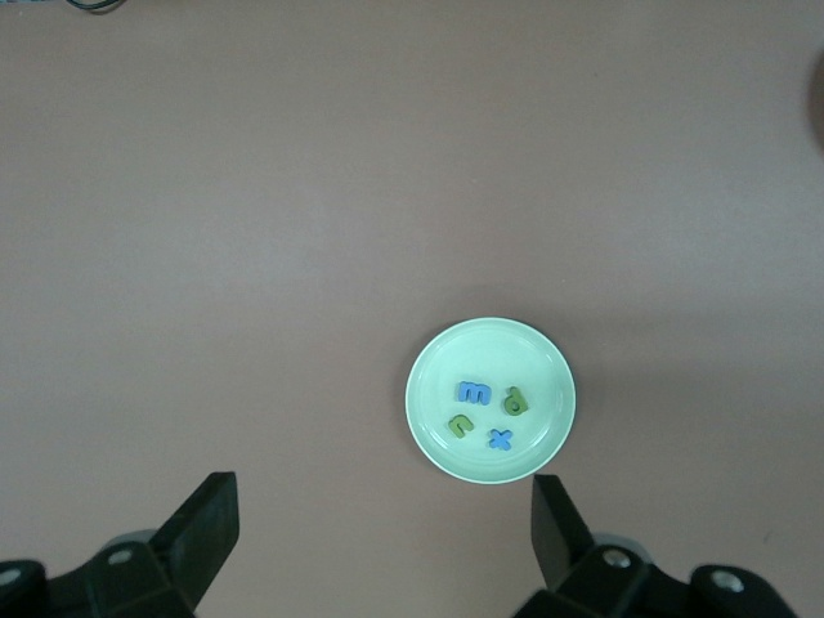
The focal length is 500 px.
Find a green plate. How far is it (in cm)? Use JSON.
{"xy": [484, 431], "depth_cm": 61.3}
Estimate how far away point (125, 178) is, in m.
0.611
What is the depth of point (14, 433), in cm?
63.8
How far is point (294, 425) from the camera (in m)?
0.627
